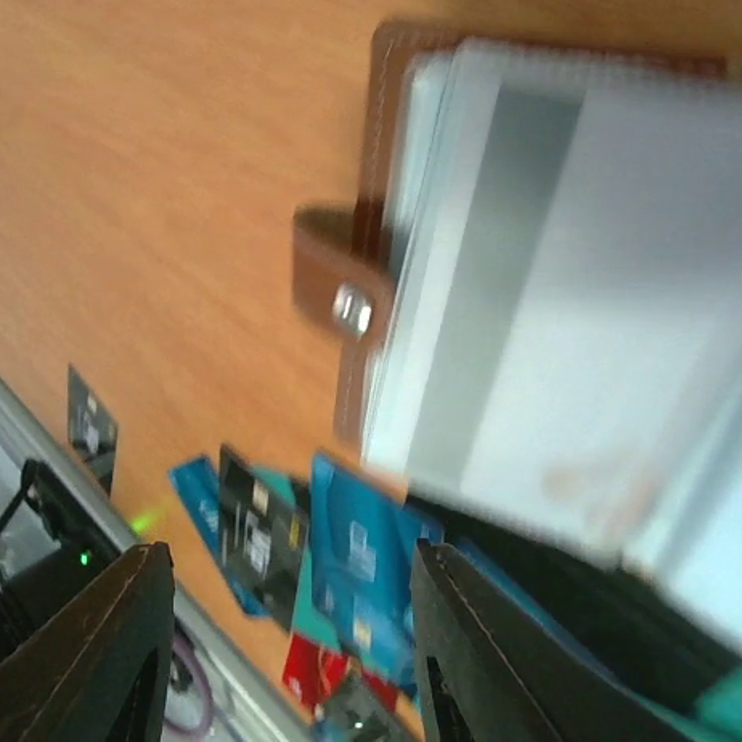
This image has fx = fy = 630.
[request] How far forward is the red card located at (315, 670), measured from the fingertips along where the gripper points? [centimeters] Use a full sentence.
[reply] For the fingertips to be even with the red card located at (315, 670), the arm must advance 12.4 cm.
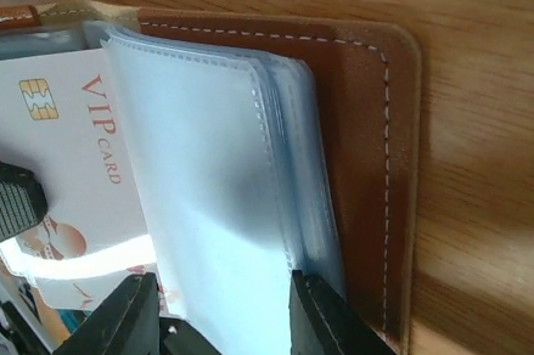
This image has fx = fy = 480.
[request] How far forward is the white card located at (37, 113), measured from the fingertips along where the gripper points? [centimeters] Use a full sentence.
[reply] For the fingertips to be even with the white card located at (37, 113), the arm must advance 4.2 cm.
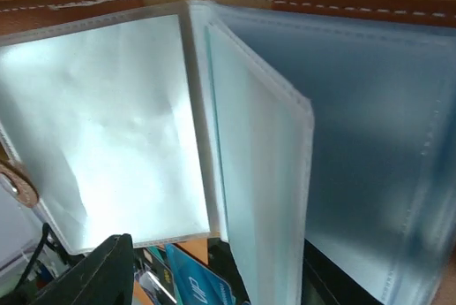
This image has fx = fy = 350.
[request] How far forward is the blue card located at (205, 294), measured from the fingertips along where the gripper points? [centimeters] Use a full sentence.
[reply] For the fingertips to be even with the blue card located at (205, 294), the arm must advance 7.2 cm.
